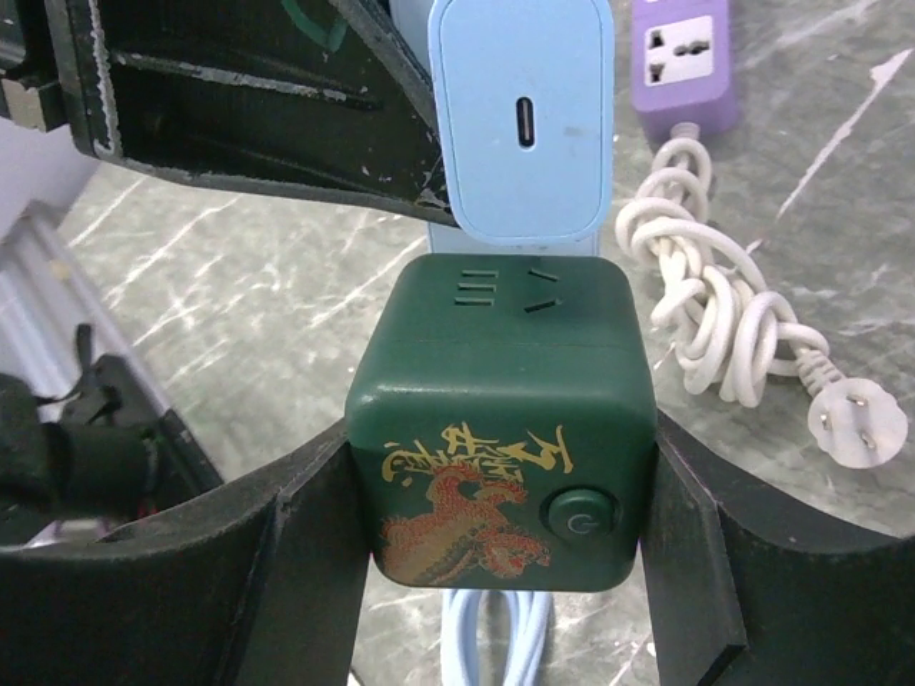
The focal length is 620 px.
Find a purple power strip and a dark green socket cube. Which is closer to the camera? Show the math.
Purple power strip: pixel (684, 92), depth ≈ 30.3 cm
Dark green socket cube: pixel (502, 403), depth ≈ 10.6 cm
Depths: 10.6 < 30.3
Closer: dark green socket cube
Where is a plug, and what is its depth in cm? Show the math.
Pixel: (857, 415)
Edge pixels: (829, 453), (885, 392)
Size in pixels = sqrt((885 - 829)^2 + (453 - 392)^2) = 83 px
Actual size ≈ 3.1 cm
Distance = focal length * actual size / size in pixels = 620 * 3.1 / 83 = 23.2 cm
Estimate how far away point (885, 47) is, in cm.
30.0
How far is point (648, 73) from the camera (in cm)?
31.3
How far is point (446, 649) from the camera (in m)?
0.295
